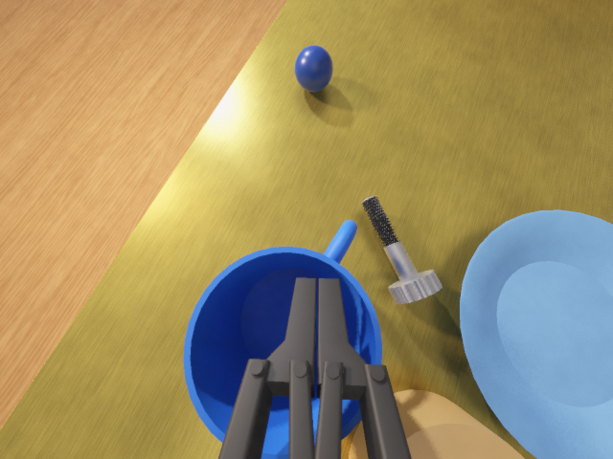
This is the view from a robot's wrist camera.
The mug at [262, 329] and the plate at [545, 331] are 24 centimetres apart.
The distance between the lens and the ball at [313, 68] is 22 centimetres.
Looking at point [602, 190] and the mug at [262, 329], the camera sits closer to the mug at [262, 329].
In this image, the depth of the bolt at [400, 259] is roughly 19 centimetres.
The z-distance from the camera to point [488, 76] is 27 centimetres.
Ranking the plate at [545, 331] and point [220, 13] by depth, the farther comes out as point [220, 13].
